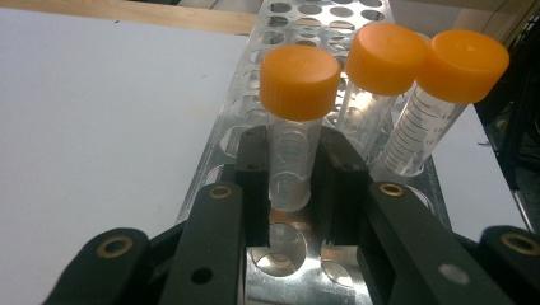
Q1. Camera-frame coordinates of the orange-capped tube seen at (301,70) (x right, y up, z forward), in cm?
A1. (0.7, 1.8, 6.0)

